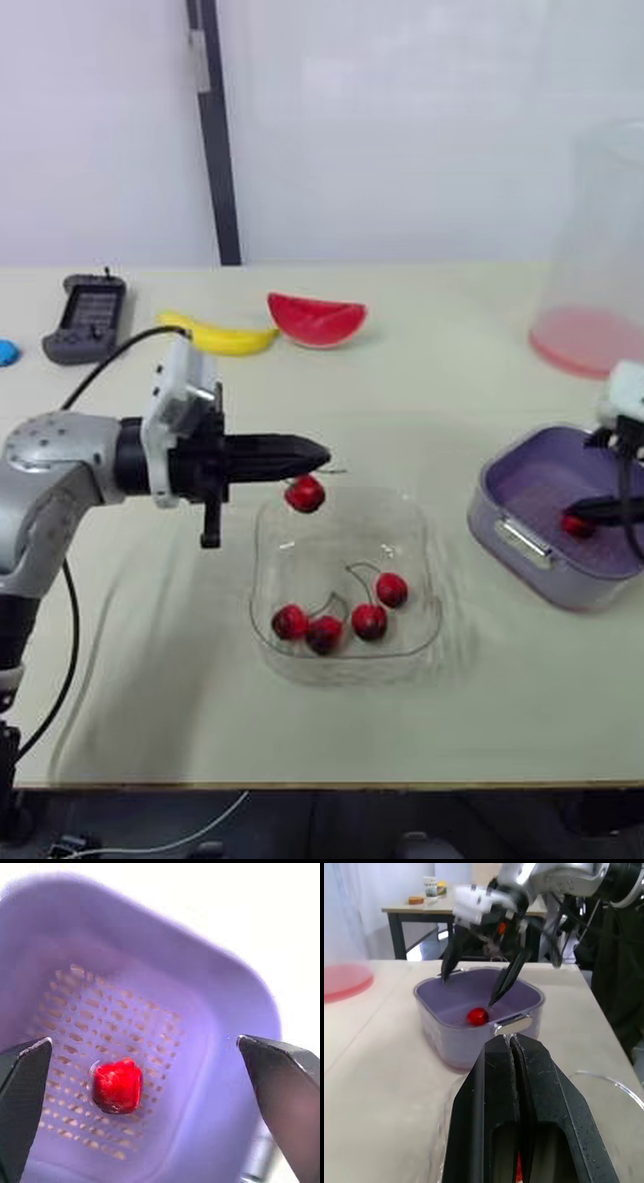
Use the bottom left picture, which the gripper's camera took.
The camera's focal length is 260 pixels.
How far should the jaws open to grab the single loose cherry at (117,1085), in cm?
3.1
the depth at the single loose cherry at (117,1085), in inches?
5.9
